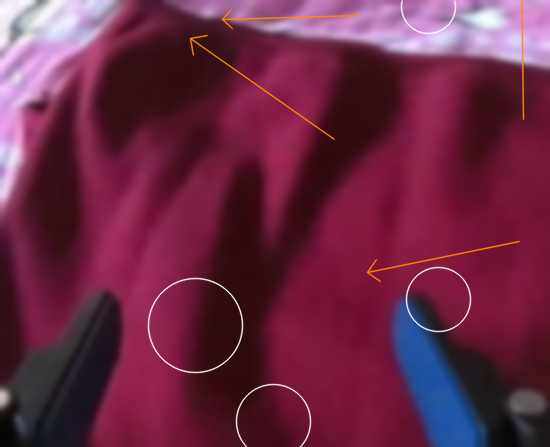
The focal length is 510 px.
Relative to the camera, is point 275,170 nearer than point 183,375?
No
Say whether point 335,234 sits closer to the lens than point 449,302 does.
No
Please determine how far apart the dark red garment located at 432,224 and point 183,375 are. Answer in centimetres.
Somewhere around 10.6 centimetres.
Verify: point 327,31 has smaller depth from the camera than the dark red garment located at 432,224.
No
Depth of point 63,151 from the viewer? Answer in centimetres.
It's roughly 21.6 centimetres from the lens.
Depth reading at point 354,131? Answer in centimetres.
I'd say 21.0 centimetres.
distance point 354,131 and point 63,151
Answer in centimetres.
Roughly 13.1 centimetres in a straight line.
